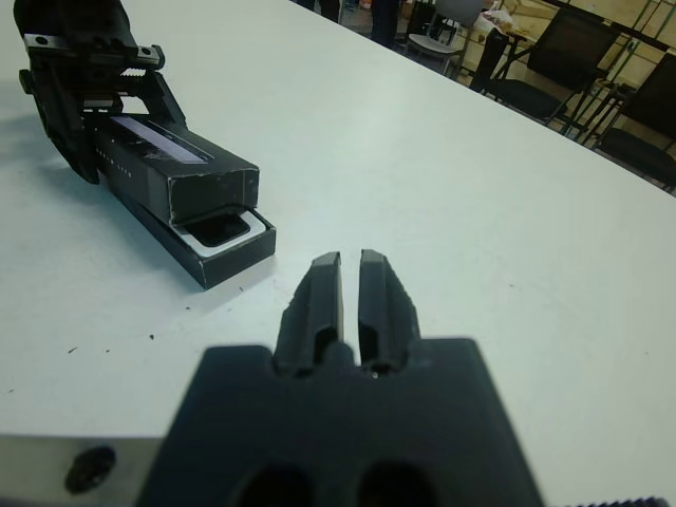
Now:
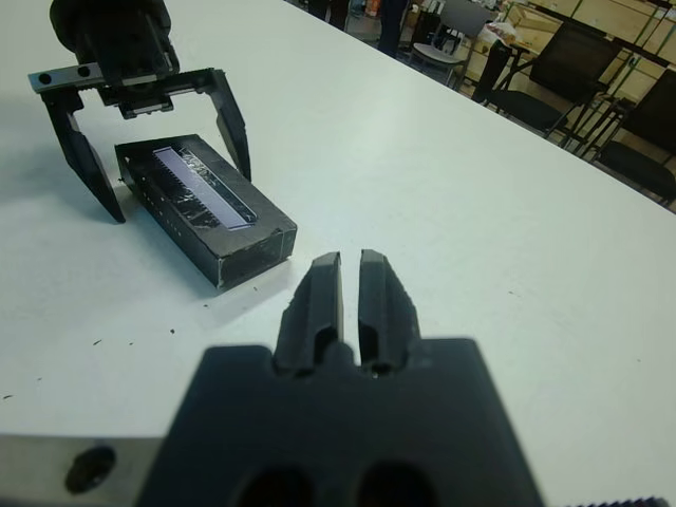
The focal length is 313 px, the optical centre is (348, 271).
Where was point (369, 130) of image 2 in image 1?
[361, 122]
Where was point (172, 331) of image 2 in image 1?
[151, 336]
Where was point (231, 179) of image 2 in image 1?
moved
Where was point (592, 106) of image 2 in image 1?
[591, 93]
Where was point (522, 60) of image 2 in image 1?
[519, 48]
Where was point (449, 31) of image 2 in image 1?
[445, 21]
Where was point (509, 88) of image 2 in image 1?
[507, 77]
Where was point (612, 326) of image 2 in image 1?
[616, 317]
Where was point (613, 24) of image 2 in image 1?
[610, 9]
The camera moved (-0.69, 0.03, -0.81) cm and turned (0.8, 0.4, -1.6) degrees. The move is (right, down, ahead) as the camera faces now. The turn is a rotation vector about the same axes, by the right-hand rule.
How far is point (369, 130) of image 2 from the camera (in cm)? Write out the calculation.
In image 1: (361, 122)
Lens distortion: small
Corrected for the turn = (361, 122) rotated by (-0.8, -0.4, 1.6) degrees = (363, 128)
Disparity in x = 363 - 369 = -6 px, too small to triangulate
Estimated depth: about 37.1 cm
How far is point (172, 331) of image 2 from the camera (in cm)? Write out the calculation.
In image 1: (151, 336)
Lens distortion: small
Corrected for the turn = (151, 336) rotated by (-0.8, -0.4, 1.6) degrees = (146, 335)
Disparity in x = 146 - 172 = -26 px
Pixels from centre = 146 - 348 = -202 px
Depth = (focal length * move right - pixels from centre * move ahead) / disparity = (313 * (-0.69) - (-202) * (-0.81)) / (-26) = (-215.97 - 163.62) / (-26) = -379.59 / (-26) = 14.6 cm
